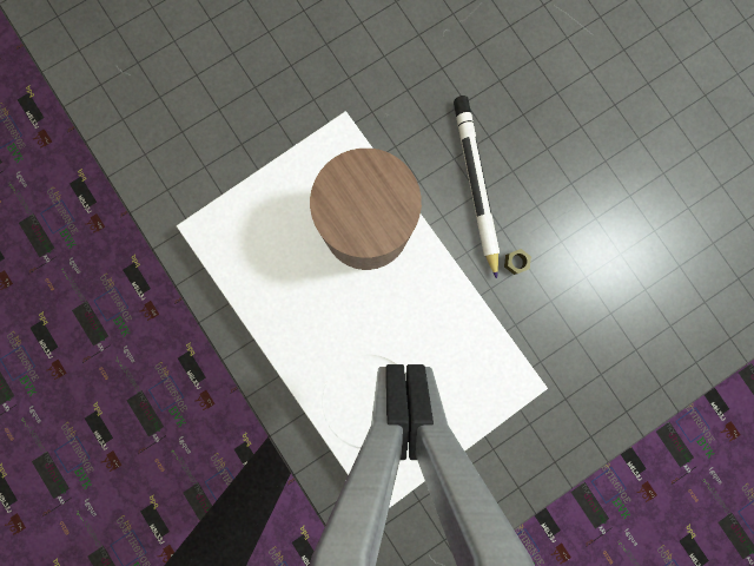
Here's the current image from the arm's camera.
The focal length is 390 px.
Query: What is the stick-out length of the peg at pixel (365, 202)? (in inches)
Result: 2.0
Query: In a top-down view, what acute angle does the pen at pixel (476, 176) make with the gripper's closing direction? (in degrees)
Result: 79
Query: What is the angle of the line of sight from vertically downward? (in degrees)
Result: 4
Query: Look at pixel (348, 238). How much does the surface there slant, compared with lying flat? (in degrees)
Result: 0
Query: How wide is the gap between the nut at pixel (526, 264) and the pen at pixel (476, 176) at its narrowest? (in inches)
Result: 0.2
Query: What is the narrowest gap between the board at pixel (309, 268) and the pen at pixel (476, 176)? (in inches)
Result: 0.6
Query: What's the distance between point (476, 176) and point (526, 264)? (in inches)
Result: 2.3
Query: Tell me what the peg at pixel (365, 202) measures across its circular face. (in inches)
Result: 1.9
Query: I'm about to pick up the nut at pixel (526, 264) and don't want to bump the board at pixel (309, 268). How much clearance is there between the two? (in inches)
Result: 1.0
